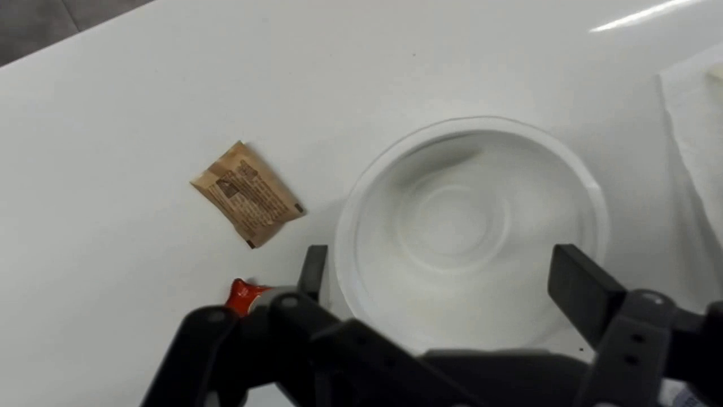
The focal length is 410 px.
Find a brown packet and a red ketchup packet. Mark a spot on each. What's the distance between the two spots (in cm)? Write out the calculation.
Brown packet: at (239, 184), depth ≈ 27.3 cm
Red ketchup packet: at (247, 291), depth ≈ 29.9 cm
Difference across the image ≈ 7.6 cm
Depth difference = 29.9 - 27.3 = 2.6 cm
Straight-line distance = √(difference across the image² + depth difference²) = √(7.6² + 2.6²) = 8.0 cm
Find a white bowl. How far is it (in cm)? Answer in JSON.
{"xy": [478, 193], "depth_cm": 28.2}
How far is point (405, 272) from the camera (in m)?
0.304
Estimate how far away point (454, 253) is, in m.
0.299
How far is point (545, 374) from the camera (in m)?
0.089
